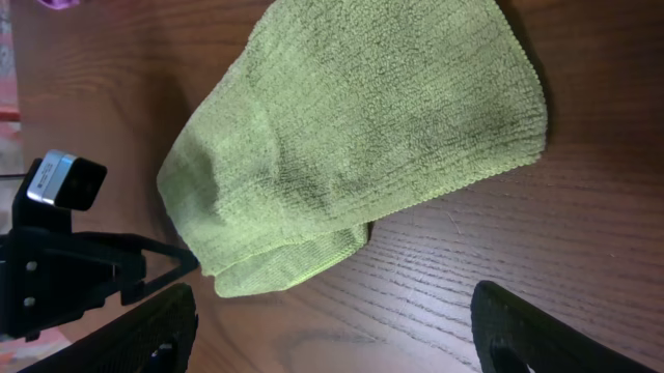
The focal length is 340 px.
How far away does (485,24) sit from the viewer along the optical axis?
0.149 meters

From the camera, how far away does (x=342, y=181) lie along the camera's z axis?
0.191 meters

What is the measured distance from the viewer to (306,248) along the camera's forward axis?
0.221 m

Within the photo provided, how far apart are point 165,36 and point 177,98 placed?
6.2cm

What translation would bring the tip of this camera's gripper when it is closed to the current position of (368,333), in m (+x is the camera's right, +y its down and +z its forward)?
(0.024, 0.055, 0.109)

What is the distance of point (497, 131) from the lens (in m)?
0.146

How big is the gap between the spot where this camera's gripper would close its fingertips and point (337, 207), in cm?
9.6

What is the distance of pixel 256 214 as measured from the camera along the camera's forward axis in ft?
0.748

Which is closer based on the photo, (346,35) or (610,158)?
(610,158)

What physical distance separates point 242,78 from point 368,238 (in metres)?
0.139

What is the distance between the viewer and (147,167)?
36.4cm

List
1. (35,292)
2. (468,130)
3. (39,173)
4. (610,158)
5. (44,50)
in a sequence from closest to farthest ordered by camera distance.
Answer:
1. (610,158)
2. (468,130)
3. (35,292)
4. (39,173)
5. (44,50)

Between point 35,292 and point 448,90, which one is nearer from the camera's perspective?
point 448,90

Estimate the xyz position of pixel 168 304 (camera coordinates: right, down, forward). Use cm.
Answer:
(-4.0, 3.0, 8.3)

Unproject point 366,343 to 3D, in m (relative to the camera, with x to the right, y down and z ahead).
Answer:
(0.023, 0.097, 0.206)

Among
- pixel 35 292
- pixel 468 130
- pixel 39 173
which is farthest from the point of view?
pixel 39 173

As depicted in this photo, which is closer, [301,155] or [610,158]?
[610,158]

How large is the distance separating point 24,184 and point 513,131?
1.045 ft

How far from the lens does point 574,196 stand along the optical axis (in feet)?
0.447

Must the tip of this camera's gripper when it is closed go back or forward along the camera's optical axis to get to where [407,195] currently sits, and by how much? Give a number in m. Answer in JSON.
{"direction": "forward", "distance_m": 0.073}

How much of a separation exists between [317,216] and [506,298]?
0.127 meters

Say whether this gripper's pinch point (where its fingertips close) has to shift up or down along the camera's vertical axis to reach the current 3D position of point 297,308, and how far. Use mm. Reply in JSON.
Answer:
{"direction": "down", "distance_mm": 54}

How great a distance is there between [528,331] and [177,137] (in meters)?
0.294

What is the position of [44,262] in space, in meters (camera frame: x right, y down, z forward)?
(-0.182, 0.050, 0.213)

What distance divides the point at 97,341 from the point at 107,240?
11.04 inches

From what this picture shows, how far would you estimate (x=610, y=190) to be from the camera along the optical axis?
0.129 m

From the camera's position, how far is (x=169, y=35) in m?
0.313
